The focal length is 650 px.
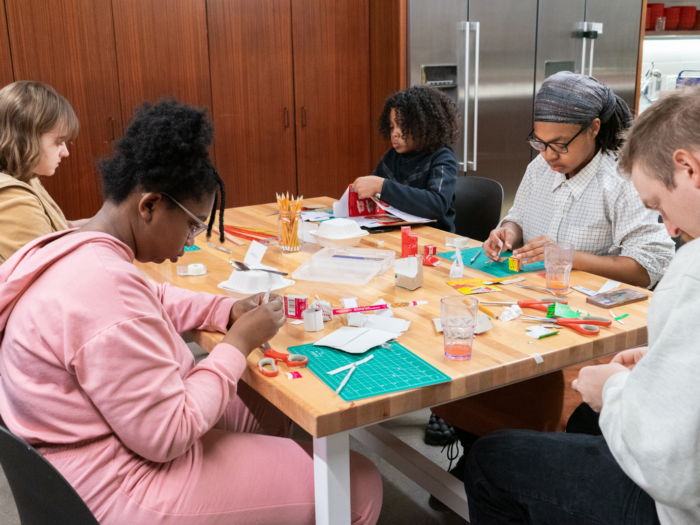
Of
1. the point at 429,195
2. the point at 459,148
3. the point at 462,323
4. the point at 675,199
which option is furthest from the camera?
the point at 459,148

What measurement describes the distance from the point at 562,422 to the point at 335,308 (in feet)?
2.19

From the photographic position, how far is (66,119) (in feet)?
7.30

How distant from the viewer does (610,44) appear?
4.92 meters

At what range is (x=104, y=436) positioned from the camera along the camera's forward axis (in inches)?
43.3

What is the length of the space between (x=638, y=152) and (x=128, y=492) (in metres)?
1.04

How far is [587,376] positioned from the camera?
1164 millimetres

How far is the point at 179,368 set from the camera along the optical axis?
1.17 metres

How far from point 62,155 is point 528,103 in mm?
3438

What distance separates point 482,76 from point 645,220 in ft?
9.07

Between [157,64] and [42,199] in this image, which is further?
[157,64]

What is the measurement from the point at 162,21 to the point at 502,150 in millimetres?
2451

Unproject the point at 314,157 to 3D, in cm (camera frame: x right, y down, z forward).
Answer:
(-25, -73, 446)

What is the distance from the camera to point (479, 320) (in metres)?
1.46

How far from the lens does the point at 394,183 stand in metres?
2.61

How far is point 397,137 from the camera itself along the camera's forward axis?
290 centimetres

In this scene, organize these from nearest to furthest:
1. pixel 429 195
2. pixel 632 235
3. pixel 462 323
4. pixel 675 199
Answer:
1. pixel 675 199
2. pixel 462 323
3. pixel 632 235
4. pixel 429 195

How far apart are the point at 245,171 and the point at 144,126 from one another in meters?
3.04

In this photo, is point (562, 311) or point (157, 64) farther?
point (157, 64)

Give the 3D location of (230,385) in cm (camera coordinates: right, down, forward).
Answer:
(-22, 23, 120)

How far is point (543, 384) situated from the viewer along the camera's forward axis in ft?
5.55

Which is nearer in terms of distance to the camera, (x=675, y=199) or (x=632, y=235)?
(x=675, y=199)

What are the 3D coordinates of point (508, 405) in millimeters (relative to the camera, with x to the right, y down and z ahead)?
(434, 391, 1765)
